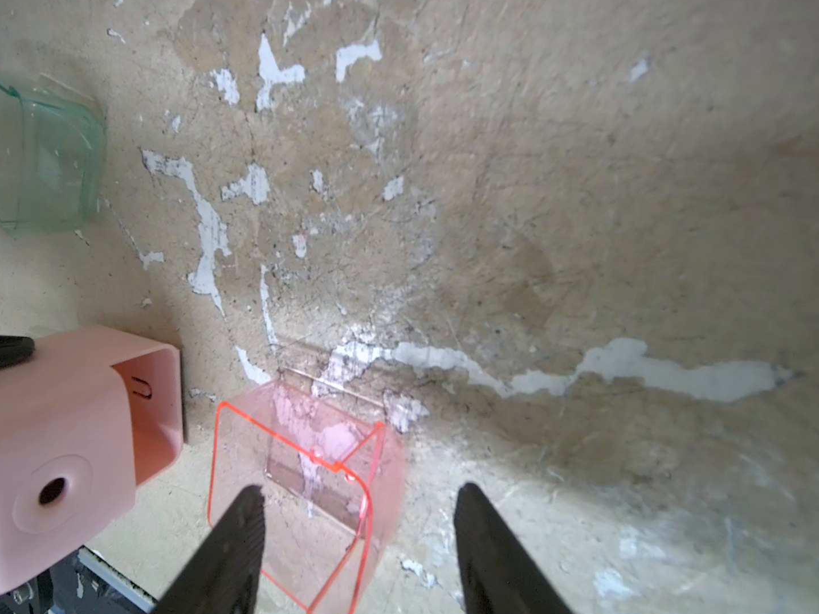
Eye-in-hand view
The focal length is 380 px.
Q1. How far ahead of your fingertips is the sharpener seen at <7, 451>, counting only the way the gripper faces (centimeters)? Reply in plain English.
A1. Approx. 1.4 centimetres.

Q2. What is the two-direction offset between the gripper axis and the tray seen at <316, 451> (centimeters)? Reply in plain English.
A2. In the end effector's frame, pointing the fingers straight at the tray seen at <316, 451> calls for a shift of 1.7 centimetres to the left and 3.2 centimetres down.

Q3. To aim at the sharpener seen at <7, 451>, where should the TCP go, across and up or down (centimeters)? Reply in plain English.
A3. Move the gripper 9.9 centimetres to the left and 0.1 centimetres up.

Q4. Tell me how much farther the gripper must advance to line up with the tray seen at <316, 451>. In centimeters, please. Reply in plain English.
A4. 4.5 centimetres.

